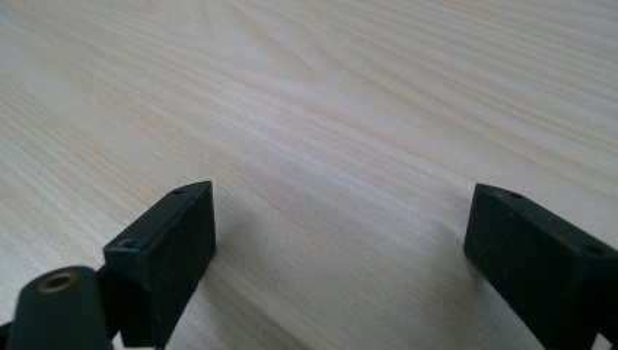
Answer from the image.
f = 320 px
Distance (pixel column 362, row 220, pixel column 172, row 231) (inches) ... 2.6
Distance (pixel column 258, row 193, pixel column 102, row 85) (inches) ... 3.5
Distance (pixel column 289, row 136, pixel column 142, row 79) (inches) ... 2.9
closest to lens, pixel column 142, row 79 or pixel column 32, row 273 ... pixel column 32, row 273
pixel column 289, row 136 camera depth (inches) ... 4.9
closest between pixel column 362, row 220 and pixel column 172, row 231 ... pixel column 172, row 231
